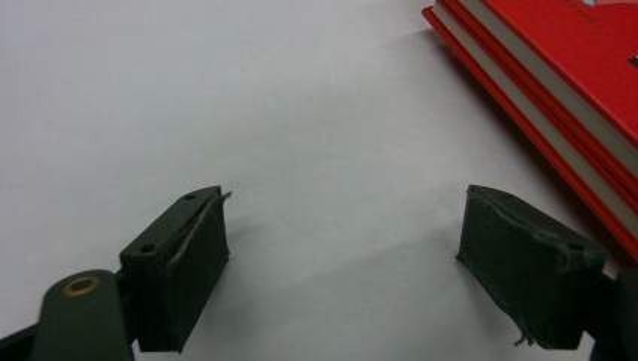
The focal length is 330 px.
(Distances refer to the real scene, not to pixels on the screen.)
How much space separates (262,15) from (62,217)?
120mm

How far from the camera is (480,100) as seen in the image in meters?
0.137

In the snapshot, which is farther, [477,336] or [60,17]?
[60,17]

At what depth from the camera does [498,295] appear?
0.249 feet

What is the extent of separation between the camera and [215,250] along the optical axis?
82mm

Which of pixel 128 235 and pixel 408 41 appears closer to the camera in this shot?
pixel 128 235

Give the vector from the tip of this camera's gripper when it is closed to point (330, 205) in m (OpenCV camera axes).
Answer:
(-0.006, 0.001, 0.000)

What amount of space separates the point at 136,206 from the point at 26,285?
0.123ft

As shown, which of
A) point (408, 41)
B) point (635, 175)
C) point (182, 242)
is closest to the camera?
point (182, 242)

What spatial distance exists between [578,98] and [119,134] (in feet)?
0.514

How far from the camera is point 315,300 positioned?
100 millimetres

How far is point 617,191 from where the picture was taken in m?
0.091

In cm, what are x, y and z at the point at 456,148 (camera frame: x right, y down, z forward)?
(5.3, -1.3, 12.6)

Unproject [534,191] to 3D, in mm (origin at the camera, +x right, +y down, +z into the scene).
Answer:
(76, 4, 115)

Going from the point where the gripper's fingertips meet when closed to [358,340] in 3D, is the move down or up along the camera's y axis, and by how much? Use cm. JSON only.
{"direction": "down", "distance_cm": 3.9}

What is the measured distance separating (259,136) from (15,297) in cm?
9.0

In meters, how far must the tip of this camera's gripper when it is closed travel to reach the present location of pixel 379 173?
0.017

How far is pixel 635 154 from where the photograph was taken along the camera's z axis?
0.284 ft

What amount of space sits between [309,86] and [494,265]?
0.097 metres

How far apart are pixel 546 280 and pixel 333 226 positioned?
62 millimetres

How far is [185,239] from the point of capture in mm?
68

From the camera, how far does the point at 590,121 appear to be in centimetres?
9.4

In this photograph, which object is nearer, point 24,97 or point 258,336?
point 258,336

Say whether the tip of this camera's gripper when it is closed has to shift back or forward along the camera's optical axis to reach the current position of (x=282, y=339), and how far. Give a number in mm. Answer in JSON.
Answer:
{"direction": "back", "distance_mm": 19}

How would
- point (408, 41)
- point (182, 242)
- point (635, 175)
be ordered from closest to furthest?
1. point (182, 242)
2. point (635, 175)
3. point (408, 41)

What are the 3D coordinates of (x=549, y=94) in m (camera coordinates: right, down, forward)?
(0.074, -0.028, 0.104)

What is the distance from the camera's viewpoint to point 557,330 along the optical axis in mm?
62
